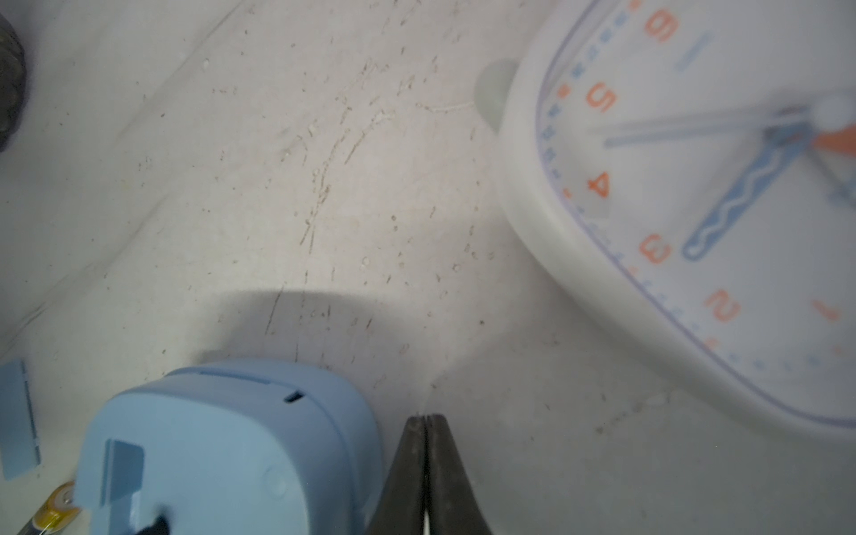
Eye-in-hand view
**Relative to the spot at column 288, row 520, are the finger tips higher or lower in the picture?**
Higher

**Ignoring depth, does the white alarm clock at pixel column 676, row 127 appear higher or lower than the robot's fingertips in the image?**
Higher

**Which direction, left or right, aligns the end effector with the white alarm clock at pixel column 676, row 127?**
Right

